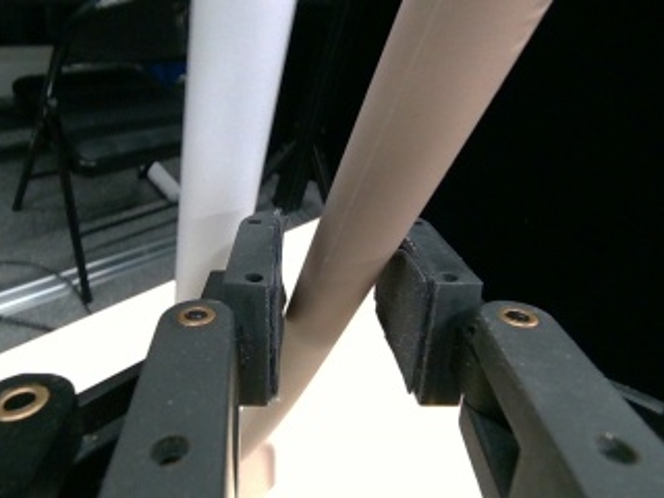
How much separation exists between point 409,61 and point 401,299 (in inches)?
1.89

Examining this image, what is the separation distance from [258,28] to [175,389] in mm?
73

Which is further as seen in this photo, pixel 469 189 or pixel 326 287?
pixel 469 189

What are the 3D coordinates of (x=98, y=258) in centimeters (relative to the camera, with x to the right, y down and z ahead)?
(-69.1, 2.7, 127.9)

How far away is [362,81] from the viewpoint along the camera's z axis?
1.379 metres

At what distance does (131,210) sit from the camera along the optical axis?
146.7cm

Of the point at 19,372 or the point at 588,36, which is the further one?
the point at 588,36

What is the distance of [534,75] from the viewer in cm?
107.2

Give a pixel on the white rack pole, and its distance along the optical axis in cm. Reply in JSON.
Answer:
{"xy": [225, 135], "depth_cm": 10.7}

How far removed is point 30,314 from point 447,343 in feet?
4.211

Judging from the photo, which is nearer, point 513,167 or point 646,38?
point 646,38

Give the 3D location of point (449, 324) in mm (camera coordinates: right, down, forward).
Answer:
(21, 14, 84)

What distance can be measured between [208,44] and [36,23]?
165.4cm

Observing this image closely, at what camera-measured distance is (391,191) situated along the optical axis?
0.079 metres

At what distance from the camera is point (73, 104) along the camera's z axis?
1.057 metres

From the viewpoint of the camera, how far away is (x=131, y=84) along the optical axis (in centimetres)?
122.8

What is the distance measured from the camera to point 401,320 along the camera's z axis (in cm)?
9.5

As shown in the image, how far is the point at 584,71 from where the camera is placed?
1.010 meters
